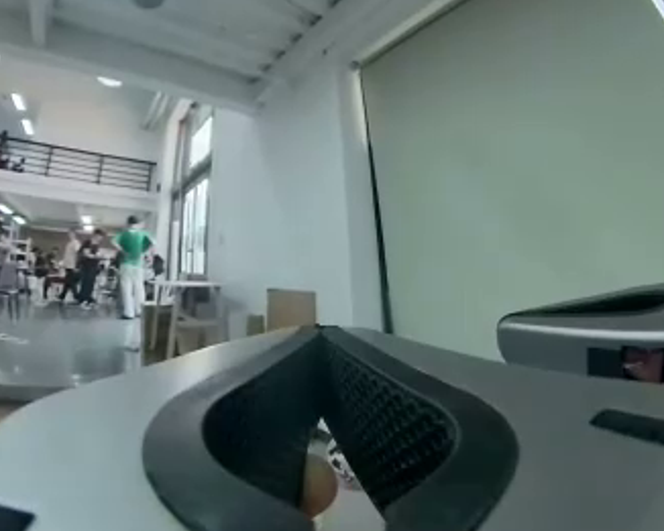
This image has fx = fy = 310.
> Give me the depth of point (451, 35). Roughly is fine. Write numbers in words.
One hundred thirty centimetres
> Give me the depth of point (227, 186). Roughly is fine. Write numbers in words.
Three hundred eight centimetres
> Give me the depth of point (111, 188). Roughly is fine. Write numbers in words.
Four hundred twenty centimetres
